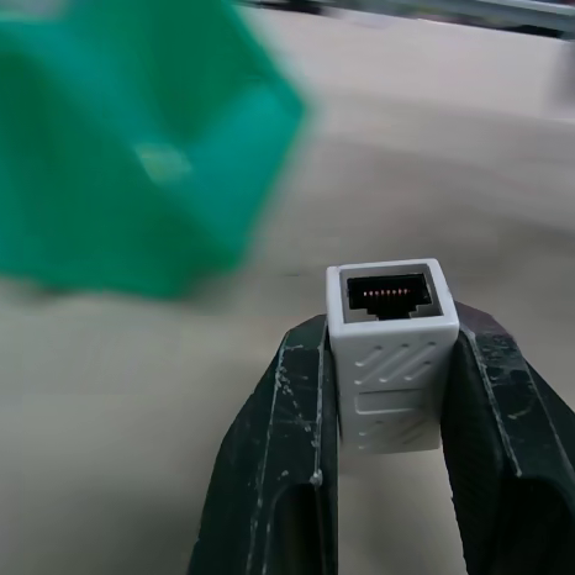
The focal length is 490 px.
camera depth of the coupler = 7.8 cm.
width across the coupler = 1.9 cm.
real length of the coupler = 3.5 cm.
